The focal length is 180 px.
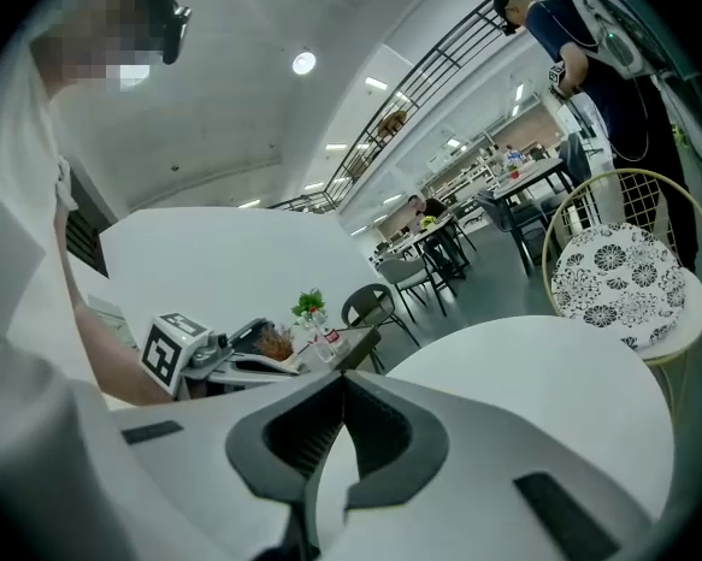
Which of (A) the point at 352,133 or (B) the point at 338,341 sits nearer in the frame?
(B) the point at 338,341

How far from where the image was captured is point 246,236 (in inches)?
101.55

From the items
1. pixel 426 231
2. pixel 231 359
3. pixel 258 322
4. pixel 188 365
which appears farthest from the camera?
pixel 426 231

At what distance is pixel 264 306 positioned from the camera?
2.254 metres

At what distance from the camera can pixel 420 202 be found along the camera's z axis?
8.618 ft

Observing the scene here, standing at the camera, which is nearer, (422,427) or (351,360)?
(422,427)

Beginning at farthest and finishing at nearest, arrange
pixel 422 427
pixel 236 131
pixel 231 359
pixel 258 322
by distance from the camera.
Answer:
pixel 236 131, pixel 258 322, pixel 231 359, pixel 422 427

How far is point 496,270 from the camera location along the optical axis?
1.790 metres

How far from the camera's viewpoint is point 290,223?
3.230 metres

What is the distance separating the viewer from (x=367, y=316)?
205.2cm

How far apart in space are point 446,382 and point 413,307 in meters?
2.244

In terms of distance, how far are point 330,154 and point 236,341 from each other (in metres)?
5.657

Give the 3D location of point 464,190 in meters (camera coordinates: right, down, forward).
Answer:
(2.515, -2.009, 3.466)

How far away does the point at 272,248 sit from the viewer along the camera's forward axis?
2754 millimetres

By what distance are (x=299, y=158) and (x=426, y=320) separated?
5.800m

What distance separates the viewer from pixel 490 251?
89.67 inches

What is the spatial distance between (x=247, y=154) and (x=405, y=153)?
14.511 ft

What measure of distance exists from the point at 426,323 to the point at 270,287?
208.5cm

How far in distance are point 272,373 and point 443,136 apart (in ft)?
16.333

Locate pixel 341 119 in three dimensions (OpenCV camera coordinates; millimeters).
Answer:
(-244, -4425, 4080)

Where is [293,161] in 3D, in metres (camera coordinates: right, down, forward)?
(-1.816, -3.790, 5.080)

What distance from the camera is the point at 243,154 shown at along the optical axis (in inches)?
168.53

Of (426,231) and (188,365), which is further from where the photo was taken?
(426,231)
